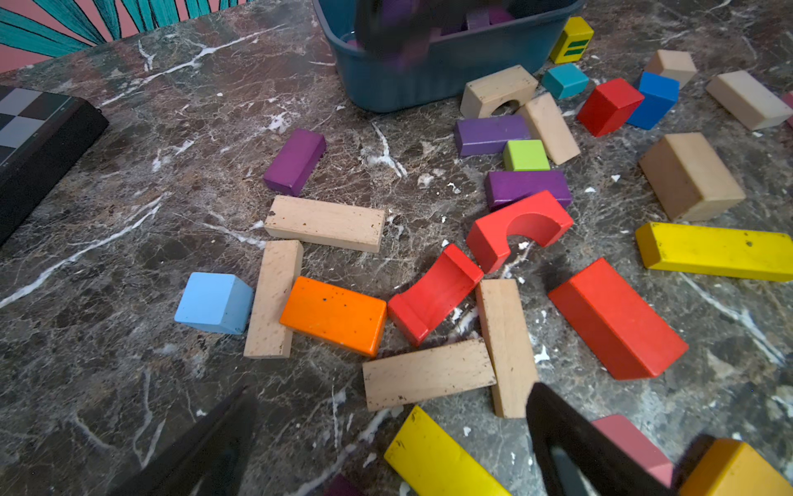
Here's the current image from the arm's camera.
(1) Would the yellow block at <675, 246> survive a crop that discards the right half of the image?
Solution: no
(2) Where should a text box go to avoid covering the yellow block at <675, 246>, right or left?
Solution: left
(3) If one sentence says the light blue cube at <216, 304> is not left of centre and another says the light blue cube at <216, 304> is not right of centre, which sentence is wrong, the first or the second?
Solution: the first
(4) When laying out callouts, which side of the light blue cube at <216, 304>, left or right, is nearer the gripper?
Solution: right
